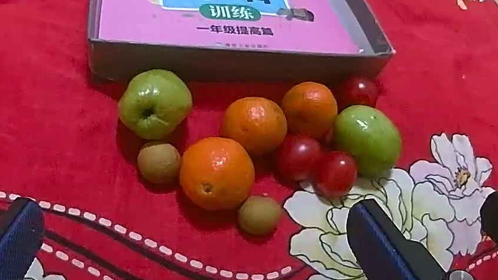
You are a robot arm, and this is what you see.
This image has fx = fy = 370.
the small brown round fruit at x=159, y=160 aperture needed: 24 mm.
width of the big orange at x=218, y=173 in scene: 40 mm.
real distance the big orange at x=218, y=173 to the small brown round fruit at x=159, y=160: 36 mm.
